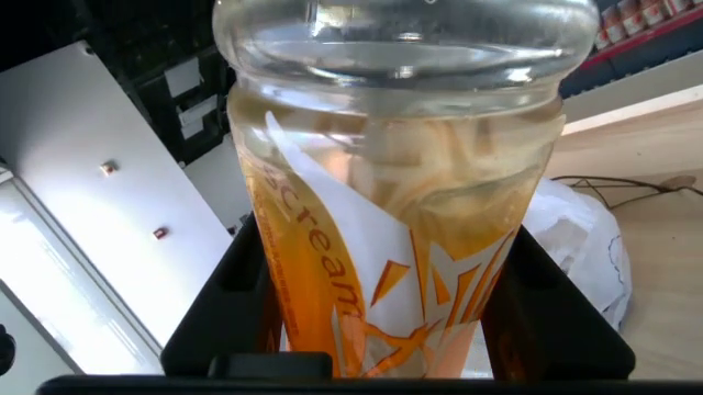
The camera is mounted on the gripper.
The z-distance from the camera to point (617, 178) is 64 centimetres.
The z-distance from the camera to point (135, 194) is 275 centimetres.
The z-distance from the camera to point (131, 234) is 270 centimetres.
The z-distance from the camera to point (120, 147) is 266 centimetres.
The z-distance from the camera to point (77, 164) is 260 centimetres.
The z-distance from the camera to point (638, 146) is 61 centimetres.
